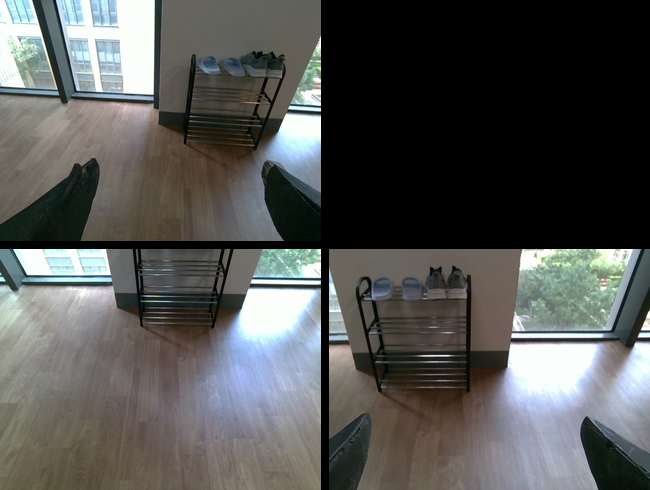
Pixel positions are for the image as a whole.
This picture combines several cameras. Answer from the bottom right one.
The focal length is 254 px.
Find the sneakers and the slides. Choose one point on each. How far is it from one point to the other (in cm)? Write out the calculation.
Sneakers: at (437, 283), depth: about 117.5 cm
Slides: at (381, 289), depth: about 119.3 cm
Gap in the image plane: about 26.7 cm
Depth gap = 119.3 - 117.5 = 1.8 cm
Total distance = sqrt(gap in the image plane^2 + depth gap^2) = sqrt(26.7^2 + 1.8^2) = 26.8 cm
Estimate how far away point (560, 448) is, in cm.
99.5
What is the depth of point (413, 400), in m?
1.25
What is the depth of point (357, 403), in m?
1.24
